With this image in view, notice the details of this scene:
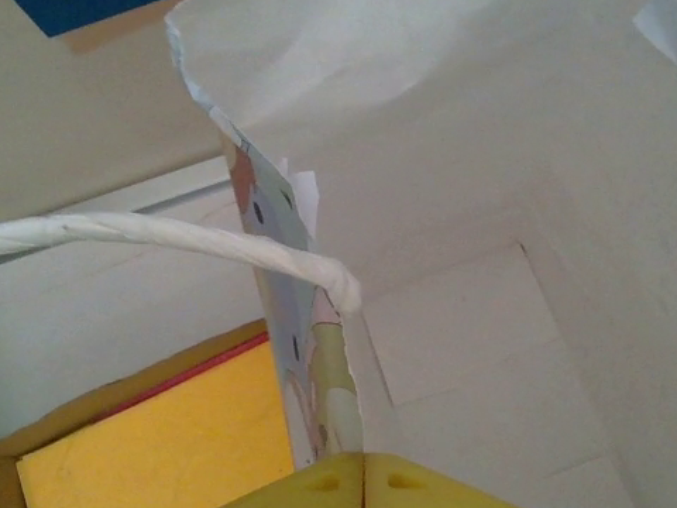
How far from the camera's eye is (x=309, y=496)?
0.074 m

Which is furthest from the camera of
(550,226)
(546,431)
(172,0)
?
(550,226)

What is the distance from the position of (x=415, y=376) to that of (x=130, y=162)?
25.6 centimetres

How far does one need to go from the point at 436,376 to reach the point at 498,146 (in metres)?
0.162

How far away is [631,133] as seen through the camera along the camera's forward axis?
14.36 inches

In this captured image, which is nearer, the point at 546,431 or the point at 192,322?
the point at 546,431

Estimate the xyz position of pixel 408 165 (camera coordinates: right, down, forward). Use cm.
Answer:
(4.8, -6.0, 37.9)

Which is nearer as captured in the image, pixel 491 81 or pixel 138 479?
pixel 138 479

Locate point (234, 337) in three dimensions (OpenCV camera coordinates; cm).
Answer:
(-5.9, 4.8, 31.8)

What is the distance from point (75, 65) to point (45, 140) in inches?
2.81

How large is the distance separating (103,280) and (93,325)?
0.033 m

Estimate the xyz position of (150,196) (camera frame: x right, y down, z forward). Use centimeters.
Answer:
(-14.0, -4.2, 42.0)

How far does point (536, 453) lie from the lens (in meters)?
0.318

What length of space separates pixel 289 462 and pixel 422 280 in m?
0.140

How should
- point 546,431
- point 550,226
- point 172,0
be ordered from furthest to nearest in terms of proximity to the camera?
point 550,226 > point 546,431 > point 172,0

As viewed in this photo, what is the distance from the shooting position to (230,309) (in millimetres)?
372

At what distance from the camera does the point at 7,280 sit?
1.367 ft

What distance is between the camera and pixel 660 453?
30.8 centimetres

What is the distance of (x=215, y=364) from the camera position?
333 millimetres

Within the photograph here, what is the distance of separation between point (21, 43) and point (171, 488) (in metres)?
0.258

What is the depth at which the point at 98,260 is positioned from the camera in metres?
0.409

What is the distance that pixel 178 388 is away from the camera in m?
0.335
